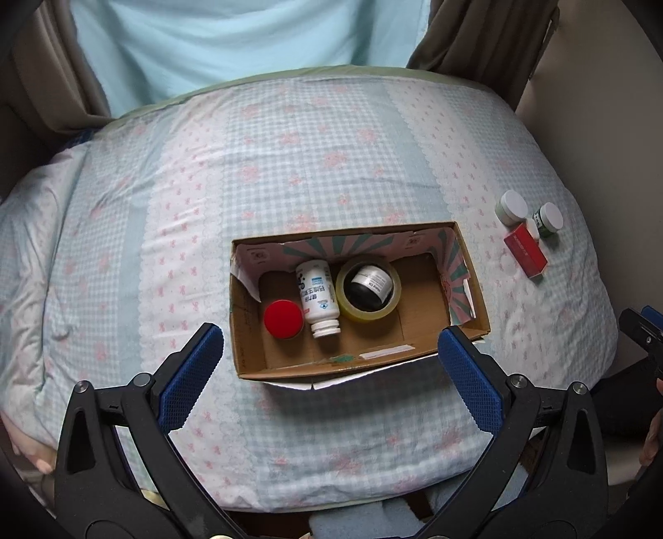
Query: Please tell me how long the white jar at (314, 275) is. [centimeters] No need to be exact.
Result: 11 centimeters.
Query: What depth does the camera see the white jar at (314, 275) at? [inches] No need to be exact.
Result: Looks like 14 inches.
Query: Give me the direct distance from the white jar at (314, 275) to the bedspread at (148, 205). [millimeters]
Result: approx 404 millimeters
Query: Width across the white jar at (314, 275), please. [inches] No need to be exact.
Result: 2 inches
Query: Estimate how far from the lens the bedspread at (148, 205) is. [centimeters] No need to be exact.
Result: Looks like 44 centimeters.
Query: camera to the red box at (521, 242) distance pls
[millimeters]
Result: The camera is 404 millimeters from the red box at (521, 242).
